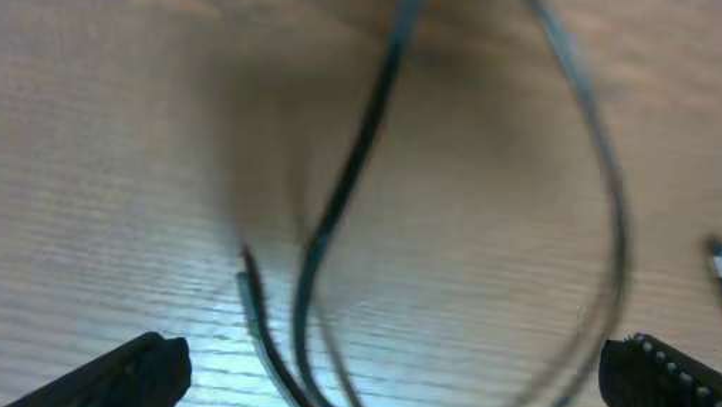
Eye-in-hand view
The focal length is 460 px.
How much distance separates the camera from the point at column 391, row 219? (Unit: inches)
7.8

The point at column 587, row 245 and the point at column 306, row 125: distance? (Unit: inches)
5.5

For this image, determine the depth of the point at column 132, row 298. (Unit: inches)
7.5

